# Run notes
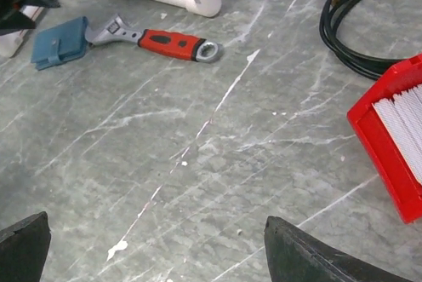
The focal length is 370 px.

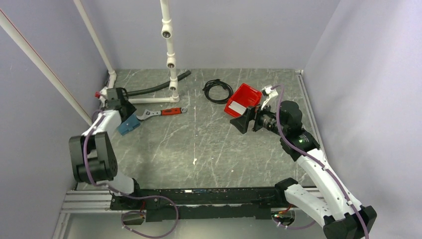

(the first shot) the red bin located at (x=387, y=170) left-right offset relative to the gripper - Right 20.0 cm.
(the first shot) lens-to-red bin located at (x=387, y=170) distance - 32.7 cm.
